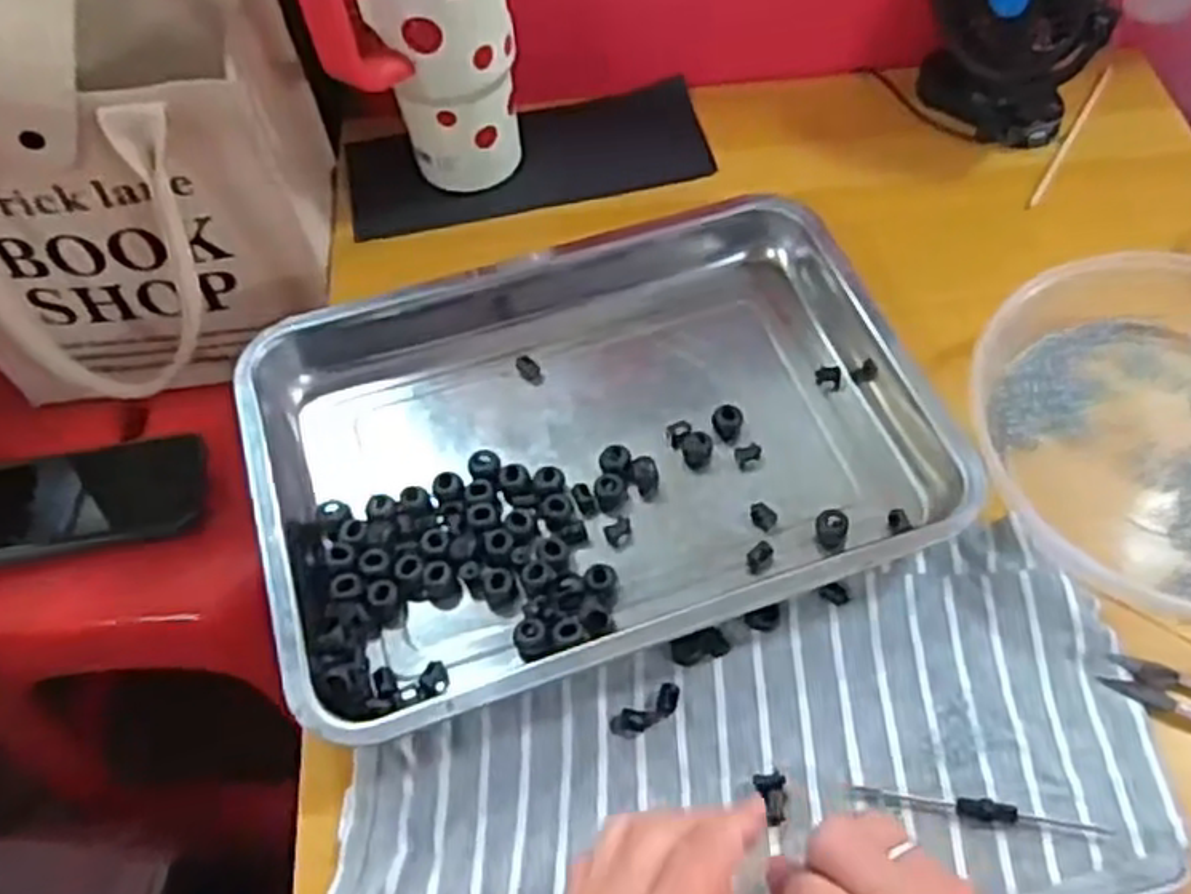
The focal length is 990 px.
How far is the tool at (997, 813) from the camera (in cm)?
44.6
